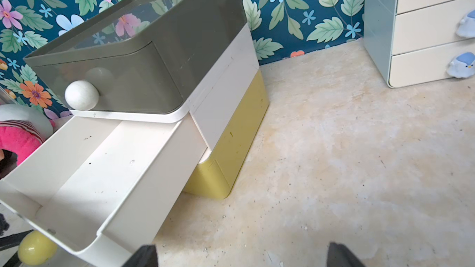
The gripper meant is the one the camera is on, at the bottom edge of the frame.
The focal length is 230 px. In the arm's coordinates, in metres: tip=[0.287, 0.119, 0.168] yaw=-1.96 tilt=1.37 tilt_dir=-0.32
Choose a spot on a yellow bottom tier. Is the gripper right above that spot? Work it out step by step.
Yellow bottom tier: at (234, 144)
Spot straight below the gripper: below the image
Error right in the image ~ -0.042 m
Error up in the image ~ 0.189 m
Image right, in the arm's axes = (cos(yaw), sin(yaw)) = (cos(-1.96), sin(-1.96)) = (-0.379, -0.925)
Image up, in the arm's axes = (-sin(yaw), cos(yaw)) = (0.925, -0.379)
Move = error right * image right + error up * image up = -0.042 * (-0.379, -0.925) + 0.189 * (0.925, -0.379) = (0.191, -0.033) m
New position = tip + move = (0.287, 0.119) + (0.191, -0.033) = (0.478, 0.086) m
Distance to move = sqrt(0.191**2 + (-0.033)**2) = 0.194 m
Lined up (within 0.02 m)? 0.194 >= 0.02, so no
